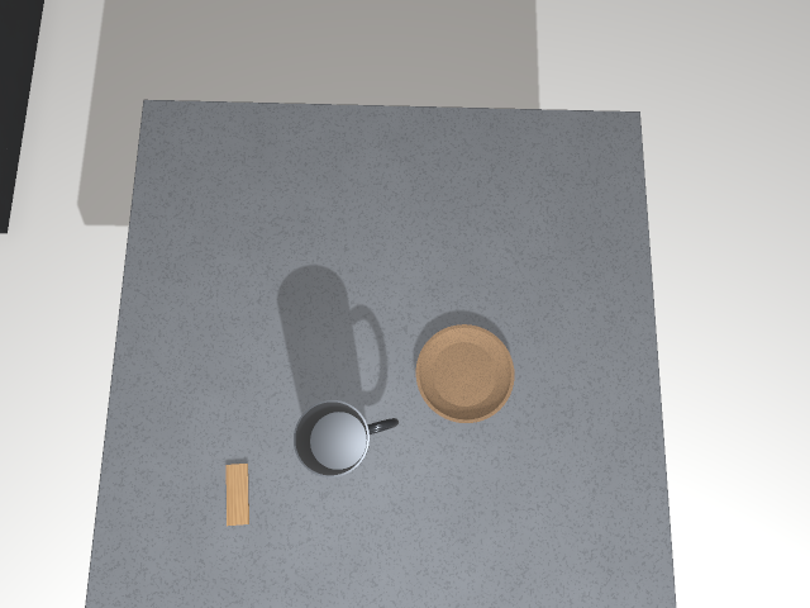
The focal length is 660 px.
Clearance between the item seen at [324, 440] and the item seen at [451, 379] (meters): 0.055
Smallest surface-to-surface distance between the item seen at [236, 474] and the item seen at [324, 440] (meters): 0.081
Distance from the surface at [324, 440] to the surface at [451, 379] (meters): 0.186
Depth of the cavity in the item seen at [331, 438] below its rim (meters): 0.106
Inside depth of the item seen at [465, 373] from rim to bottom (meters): 0.010
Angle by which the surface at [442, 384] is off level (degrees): 1
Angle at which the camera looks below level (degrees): 77
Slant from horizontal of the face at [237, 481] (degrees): 0
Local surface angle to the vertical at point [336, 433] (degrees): 90
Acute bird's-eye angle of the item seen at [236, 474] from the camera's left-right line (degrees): 86
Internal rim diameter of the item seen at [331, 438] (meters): 0.083
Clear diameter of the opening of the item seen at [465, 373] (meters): 0.123
